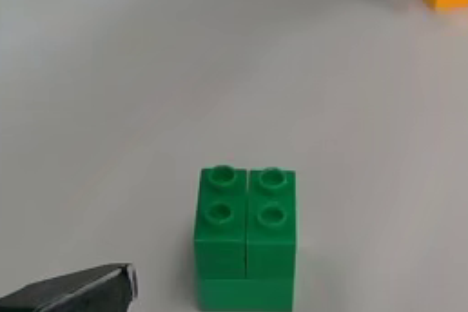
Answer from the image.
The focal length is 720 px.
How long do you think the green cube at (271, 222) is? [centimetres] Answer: 3.3 cm.
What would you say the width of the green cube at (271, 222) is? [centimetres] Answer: 1.4 cm.
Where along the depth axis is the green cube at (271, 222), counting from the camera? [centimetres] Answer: 20.6 cm.
